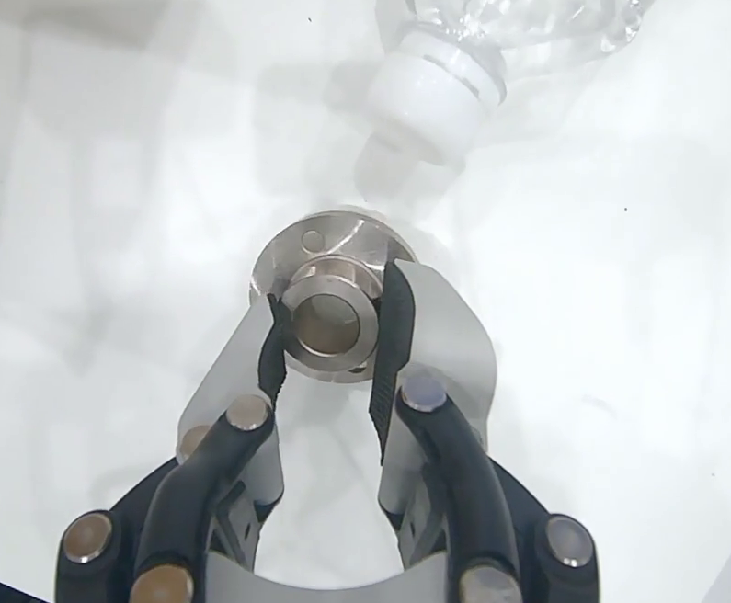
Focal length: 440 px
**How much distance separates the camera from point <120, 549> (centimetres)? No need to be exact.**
~7 cm

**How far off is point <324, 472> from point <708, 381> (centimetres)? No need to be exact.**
~14 cm

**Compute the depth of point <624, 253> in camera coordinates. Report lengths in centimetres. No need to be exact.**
~14 cm

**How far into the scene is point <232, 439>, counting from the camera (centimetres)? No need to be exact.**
~8 cm

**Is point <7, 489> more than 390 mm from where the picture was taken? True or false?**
false

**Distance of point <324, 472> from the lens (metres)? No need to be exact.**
~0.17 m

